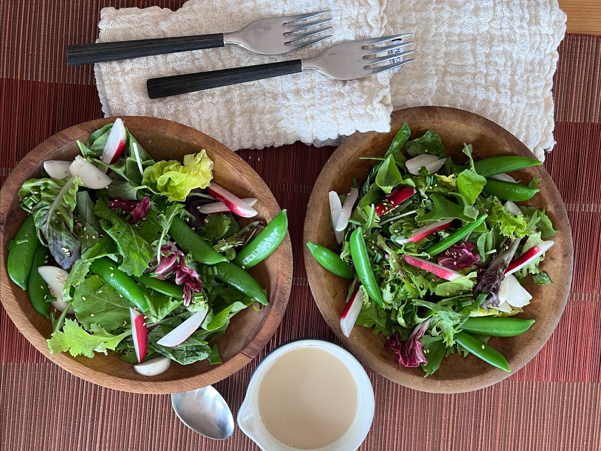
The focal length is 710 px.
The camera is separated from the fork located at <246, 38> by 52.9 cm.
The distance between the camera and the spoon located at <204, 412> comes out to 56.5 cm.
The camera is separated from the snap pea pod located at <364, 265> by 51.4 cm.
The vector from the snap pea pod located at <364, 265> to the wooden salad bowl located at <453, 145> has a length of 11.9 cm.
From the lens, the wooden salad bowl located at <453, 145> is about 54.4 cm away.
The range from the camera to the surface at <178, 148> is 50.3 cm.
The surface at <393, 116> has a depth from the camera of 52.1 cm.
